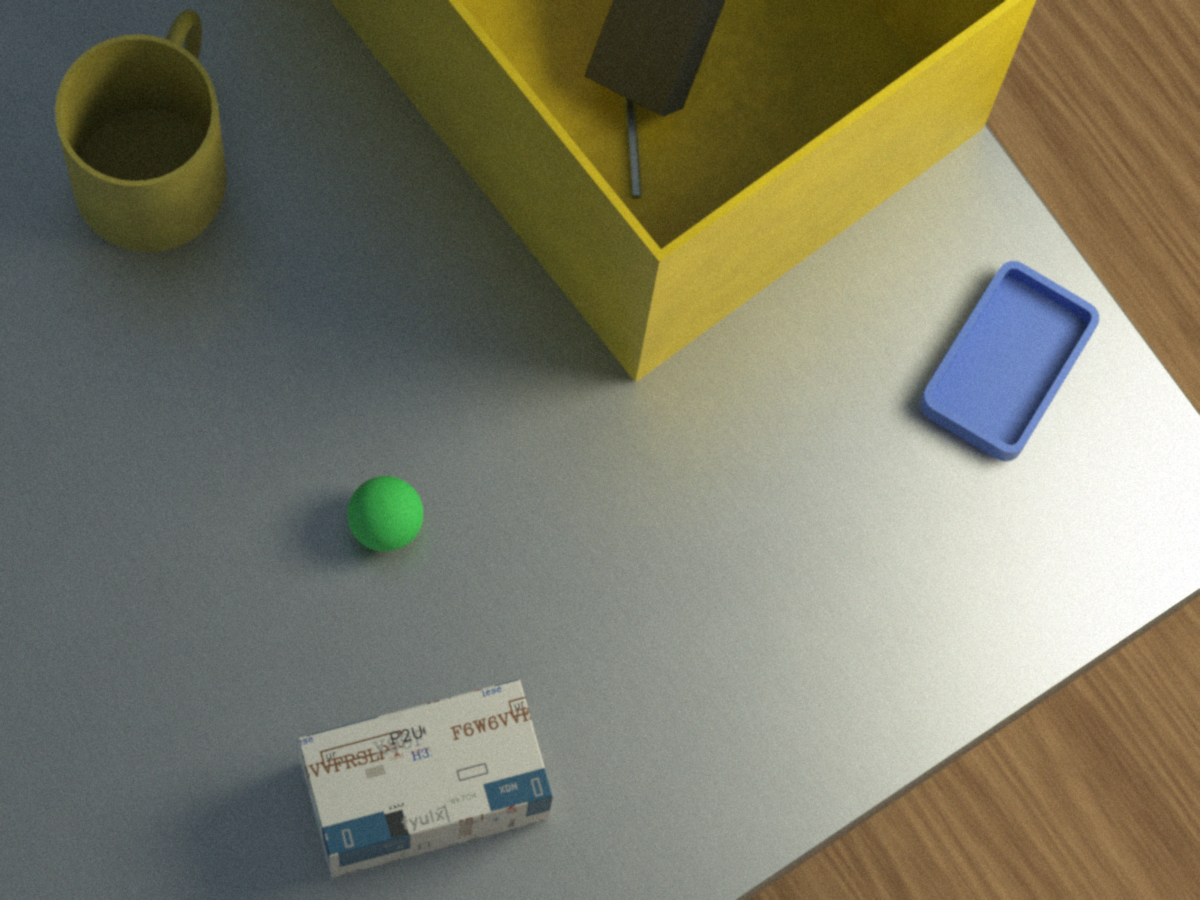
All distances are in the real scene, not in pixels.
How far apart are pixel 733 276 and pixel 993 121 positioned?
0.867 meters

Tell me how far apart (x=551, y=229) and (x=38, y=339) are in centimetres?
30.4

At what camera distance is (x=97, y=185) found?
214.1 centimetres

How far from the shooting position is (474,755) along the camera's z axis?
2095 millimetres

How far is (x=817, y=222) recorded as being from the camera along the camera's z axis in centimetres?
219.4

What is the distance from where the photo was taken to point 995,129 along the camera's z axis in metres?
2.986

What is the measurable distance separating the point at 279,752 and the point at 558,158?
1.226ft

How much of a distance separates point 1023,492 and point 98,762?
0.548m

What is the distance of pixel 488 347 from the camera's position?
7.317 ft

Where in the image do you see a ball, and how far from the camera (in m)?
(385, 513), 2.157 m

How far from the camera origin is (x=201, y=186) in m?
2.175

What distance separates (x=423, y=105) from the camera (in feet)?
7.378

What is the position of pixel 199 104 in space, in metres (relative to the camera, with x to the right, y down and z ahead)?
(-0.229, -0.197, 2.209)

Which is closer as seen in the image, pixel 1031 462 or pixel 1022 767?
pixel 1031 462

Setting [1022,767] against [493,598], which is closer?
[493,598]

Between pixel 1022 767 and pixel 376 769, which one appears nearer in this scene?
pixel 376 769

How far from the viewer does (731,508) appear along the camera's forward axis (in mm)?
2211

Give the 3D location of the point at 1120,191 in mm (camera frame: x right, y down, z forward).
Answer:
(401, -199, 2977)
